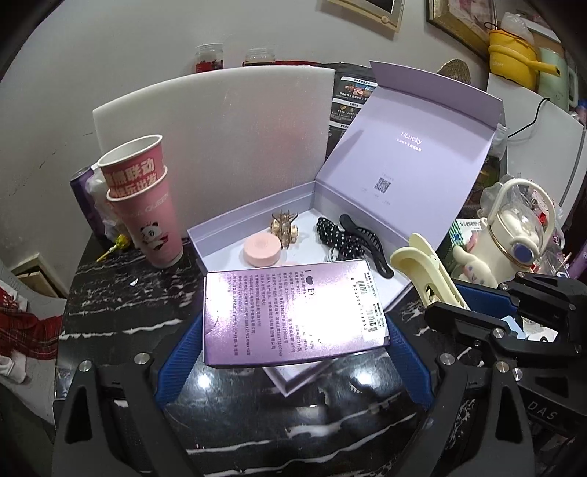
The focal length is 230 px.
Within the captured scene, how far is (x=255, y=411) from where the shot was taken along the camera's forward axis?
173 mm

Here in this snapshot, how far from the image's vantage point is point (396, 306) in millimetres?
261

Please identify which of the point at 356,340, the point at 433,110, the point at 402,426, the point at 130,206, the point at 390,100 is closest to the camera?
the point at 356,340

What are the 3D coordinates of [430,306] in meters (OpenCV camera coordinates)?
(0.080, 0.034, 0.110)

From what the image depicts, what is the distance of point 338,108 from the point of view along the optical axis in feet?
1.18

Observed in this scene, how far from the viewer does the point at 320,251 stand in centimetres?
32.5

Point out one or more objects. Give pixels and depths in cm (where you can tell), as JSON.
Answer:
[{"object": "open lilac gift box", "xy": [228, 235], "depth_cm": 31.3}, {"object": "gold clip", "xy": [284, 228], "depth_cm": 31.6}, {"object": "black dotted scrunchie", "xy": [338, 237], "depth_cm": 29.9}, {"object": "pink round case", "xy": [261, 250], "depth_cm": 29.2}, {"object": "white foam board", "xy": [220, 147], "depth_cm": 27.2}, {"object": "cream character bottle", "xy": [514, 235]}]

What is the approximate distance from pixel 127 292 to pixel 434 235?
1.400ft

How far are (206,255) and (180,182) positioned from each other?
0.366 feet

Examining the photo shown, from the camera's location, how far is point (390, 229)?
0.921 ft

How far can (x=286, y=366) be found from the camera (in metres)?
0.16

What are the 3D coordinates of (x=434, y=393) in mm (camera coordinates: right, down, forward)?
(49, 50, 54)

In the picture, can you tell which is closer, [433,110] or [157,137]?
[157,137]

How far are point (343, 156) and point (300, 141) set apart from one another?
7.7 centimetres

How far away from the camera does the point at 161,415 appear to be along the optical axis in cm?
4.3

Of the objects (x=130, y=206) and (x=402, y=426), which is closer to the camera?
(x=402, y=426)

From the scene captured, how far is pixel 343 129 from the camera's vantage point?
366mm

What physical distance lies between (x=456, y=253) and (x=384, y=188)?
133mm
